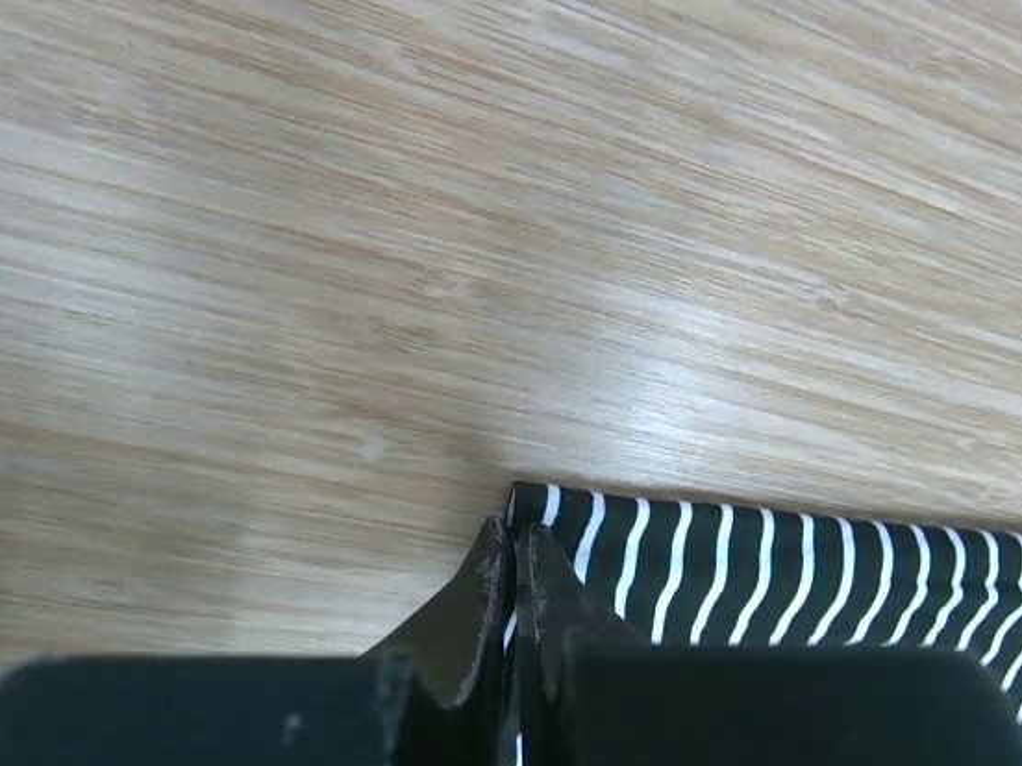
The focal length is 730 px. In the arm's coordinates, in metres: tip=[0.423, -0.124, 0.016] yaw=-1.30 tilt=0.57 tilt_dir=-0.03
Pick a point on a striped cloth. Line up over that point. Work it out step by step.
Striped cloth: at (693, 572)
Where the gripper would land: (513, 529)
Error right in the image ≈ 0.041 m
Error up in the image ≈ -0.014 m
Image right, in the arm's axes = (cos(yaw), sin(yaw)) = (cos(-1.30), sin(-1.30)) = (0.267, -0.964)
Image up, in the arm's axes = (-sin(yaw), cos(yaw)) = (0.964, 0.267)
Move = error right × image right + error up × image up = 0.041 × (0.267, -0.964) + (-0.014) × (0.964, 0.267) = (-0.003, -0.043) m
Target = tip + move = (0.423, -0.124) + (-0.003, -0.043) = (0.420, -0.167) m
Length of the move = √((-0.003)² + (-0.043)²) = 0.043 m
Lined up to begin with (within 0.02 m)? 0.043 ≥ 0.02, so no
